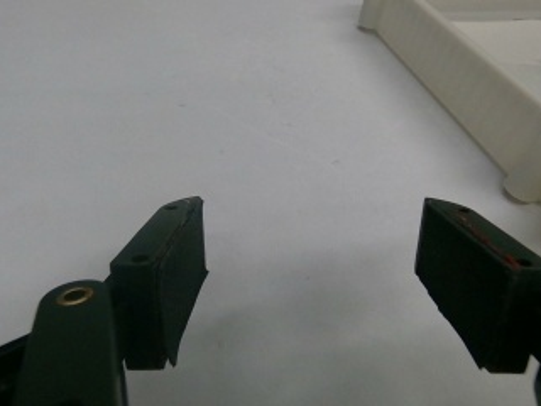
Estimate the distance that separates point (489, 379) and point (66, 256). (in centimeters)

14.2 centimeters

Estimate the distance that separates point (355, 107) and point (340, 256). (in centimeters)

9.6 centimeters

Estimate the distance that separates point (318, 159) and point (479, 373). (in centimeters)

10.1 centimeters

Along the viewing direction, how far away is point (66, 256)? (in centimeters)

12.5 centimeters

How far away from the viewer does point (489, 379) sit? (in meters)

0.111 meters

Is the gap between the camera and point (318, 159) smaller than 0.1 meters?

no

